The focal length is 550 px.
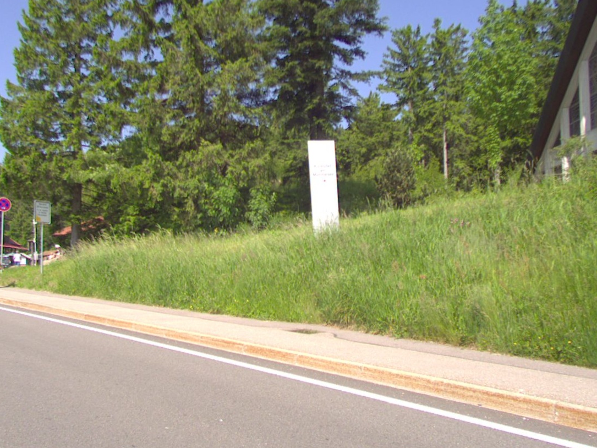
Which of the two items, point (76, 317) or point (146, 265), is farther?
point (146, 265)

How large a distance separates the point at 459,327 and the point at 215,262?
24.8 feet

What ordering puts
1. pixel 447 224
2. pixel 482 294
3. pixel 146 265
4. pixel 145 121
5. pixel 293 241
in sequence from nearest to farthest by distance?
pixel 482 294, pixel 447 224, pixel 293 241, pixel 146 265, pixel 145 121

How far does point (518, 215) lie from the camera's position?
10.1 m

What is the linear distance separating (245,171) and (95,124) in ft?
28.1

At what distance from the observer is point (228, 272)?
12.9 m

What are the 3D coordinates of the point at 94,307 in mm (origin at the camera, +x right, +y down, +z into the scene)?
(-4745, 1888, 12392)

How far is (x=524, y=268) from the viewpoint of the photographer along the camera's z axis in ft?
28.6

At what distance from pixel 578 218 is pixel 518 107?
69.0ft

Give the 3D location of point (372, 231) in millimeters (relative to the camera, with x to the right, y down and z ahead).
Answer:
(1515, 161, 11579)

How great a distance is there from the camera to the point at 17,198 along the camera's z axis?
2784 centimetres

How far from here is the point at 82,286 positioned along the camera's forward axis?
16.2 meters

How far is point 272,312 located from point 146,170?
1613cm

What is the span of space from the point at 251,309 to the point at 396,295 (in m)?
3.37

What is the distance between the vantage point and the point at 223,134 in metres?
25.8

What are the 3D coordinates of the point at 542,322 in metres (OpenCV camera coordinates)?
(3.20, 1.27, 7.53)

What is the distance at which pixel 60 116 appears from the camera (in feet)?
90.1

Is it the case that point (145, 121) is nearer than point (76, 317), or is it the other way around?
point (76, 317)

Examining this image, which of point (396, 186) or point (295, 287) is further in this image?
point (396, 186)

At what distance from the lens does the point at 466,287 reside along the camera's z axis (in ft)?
27.7

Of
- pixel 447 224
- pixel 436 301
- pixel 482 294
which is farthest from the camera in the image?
pixel 447 224

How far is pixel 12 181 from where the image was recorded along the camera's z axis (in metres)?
26.7

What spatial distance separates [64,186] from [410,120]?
4319cm
